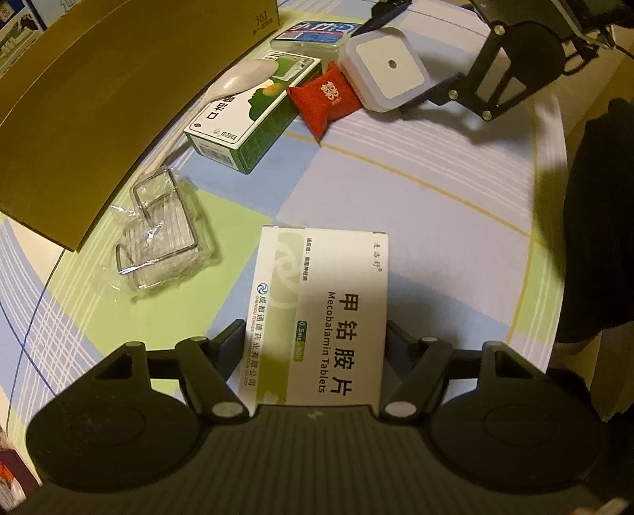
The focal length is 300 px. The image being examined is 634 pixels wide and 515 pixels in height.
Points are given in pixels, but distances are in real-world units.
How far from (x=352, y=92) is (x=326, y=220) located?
0.11 meters

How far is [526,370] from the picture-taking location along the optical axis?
0.226 ft

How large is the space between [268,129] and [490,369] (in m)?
0.20

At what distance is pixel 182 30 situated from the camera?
7.01 inches

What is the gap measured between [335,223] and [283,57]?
15.7 cm

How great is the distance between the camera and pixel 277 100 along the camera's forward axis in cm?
19.7

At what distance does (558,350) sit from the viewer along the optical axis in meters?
0.16

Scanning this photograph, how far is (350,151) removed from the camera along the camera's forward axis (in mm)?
210

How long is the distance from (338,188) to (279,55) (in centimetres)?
13.8

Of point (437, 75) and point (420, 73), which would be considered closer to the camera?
point (420, 73)

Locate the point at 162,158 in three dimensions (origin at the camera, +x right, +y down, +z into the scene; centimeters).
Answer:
(-13.0, -8.1, 21.9)

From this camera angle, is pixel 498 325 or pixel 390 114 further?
pixel 390 114

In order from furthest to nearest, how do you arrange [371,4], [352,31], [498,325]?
[371,4] > [352,31] > [498,325]

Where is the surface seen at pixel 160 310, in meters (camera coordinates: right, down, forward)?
(-0.104, 0.038, 0.176)

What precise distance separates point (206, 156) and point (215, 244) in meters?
0.08

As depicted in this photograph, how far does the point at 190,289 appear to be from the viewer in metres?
0.18

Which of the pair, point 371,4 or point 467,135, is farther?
point 371,4

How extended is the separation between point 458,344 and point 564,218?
15.1cm

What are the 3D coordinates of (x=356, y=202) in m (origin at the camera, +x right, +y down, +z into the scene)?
(0.027, -0.034, 0.196)

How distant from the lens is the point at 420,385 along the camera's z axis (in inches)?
2.69

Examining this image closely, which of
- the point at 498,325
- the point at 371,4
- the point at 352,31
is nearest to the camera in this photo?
the point at 498,325

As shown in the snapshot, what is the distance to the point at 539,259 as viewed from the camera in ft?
0.58

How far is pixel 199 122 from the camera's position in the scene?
19.4cm
